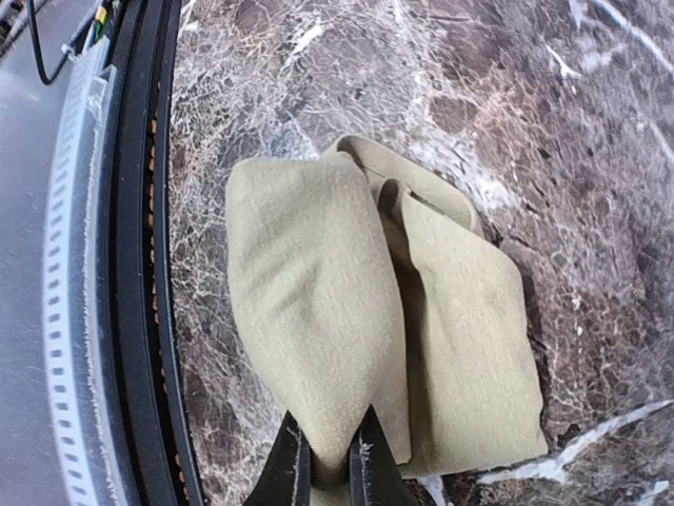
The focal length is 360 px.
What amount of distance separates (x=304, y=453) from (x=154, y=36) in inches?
10.13

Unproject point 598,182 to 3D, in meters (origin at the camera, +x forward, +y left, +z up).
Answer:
(0.094, -0.089, 0.023)

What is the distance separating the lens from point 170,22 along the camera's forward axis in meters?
0.195

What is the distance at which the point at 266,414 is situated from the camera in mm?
121

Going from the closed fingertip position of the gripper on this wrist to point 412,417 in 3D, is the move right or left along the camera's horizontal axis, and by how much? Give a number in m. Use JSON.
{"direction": "right", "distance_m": 0.024}

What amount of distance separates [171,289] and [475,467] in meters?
0.135

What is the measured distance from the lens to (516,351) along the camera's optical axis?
8.1 cm

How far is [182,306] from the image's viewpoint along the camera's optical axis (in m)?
0.143

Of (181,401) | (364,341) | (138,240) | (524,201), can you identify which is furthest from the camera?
(138,240)

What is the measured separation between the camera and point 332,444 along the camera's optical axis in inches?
2.71

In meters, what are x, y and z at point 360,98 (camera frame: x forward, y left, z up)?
(0.131, -0.013, 0.060)

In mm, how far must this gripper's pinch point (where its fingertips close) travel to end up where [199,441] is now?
70

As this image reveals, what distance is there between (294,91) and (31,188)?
0.798ft

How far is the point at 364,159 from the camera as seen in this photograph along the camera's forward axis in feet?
0.395

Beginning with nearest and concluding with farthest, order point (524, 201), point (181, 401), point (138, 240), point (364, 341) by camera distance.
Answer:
point (364, 341) < point (524, 201) < point (181, 401) < point (138, 240)

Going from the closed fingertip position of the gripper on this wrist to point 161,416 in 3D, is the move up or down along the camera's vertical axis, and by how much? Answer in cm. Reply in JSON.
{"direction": "down", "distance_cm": 2.2}

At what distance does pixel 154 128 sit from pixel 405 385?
18.3 cm

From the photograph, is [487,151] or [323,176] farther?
[487,151]

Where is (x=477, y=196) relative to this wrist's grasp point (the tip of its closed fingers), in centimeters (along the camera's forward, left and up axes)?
(1.5, -4.8, 7.0)

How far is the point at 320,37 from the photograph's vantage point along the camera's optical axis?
0.144 m

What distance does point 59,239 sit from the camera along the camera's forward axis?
188 millimetres

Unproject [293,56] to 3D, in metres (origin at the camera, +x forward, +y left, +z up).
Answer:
(0.147, 0.015, 0.089)

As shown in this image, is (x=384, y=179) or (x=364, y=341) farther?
(x=384, y=179)

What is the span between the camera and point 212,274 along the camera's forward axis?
14.0 centimetres

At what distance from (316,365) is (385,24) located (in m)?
0.138

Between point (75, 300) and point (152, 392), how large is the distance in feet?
0.258

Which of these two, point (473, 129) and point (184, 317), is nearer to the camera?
point (473, 129)
